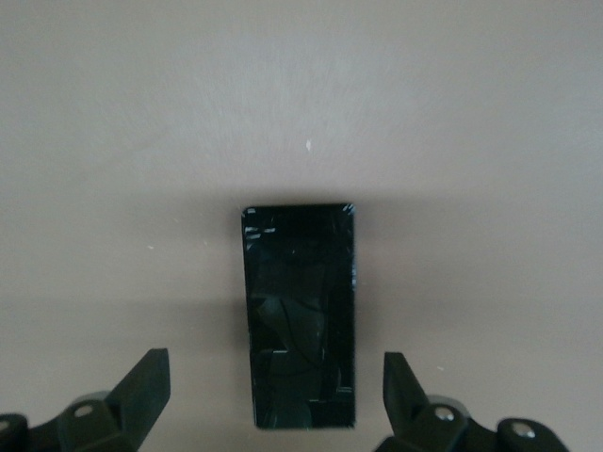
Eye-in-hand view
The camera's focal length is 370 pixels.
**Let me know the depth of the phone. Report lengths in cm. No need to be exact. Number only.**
22

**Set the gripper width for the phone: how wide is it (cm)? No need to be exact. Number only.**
7

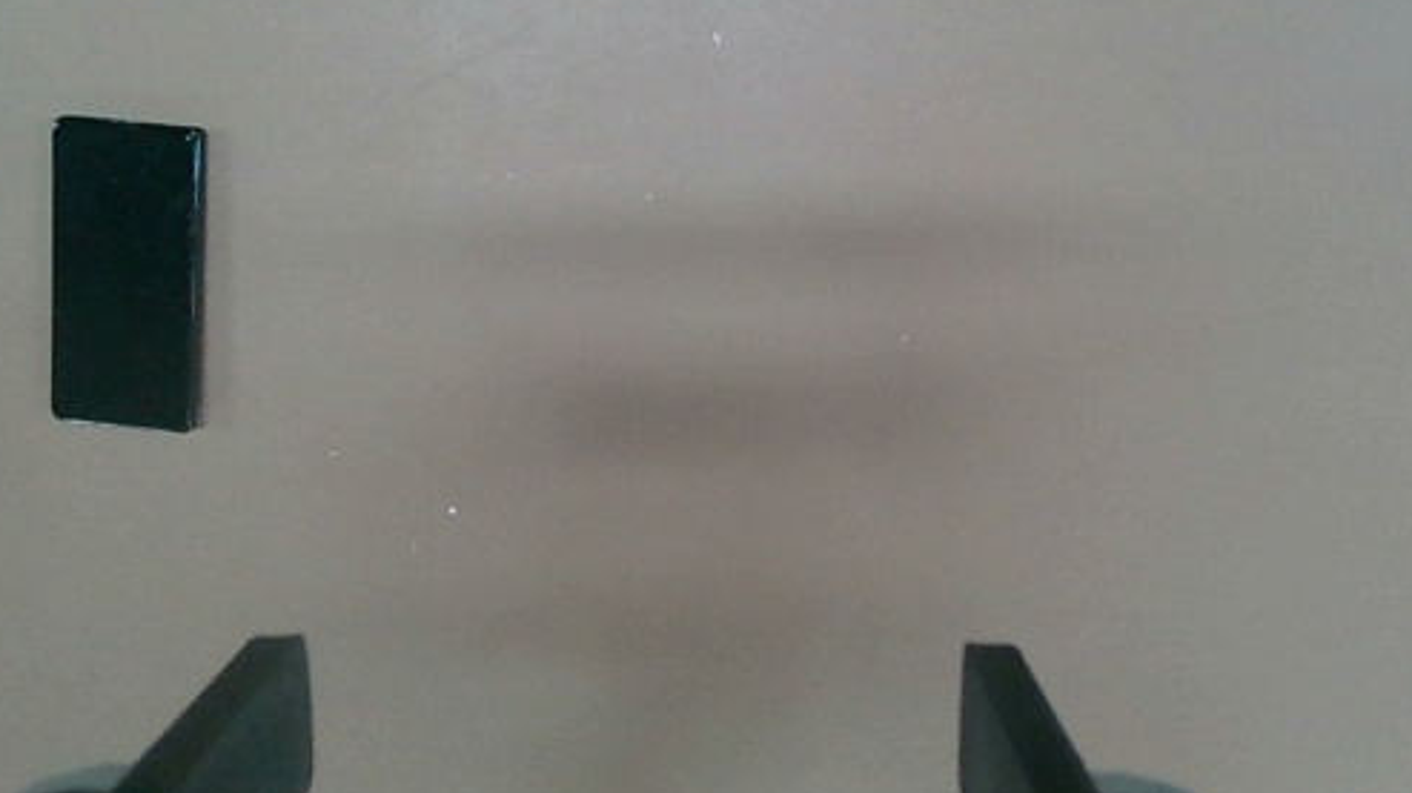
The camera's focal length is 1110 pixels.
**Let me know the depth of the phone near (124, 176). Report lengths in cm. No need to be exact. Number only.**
55

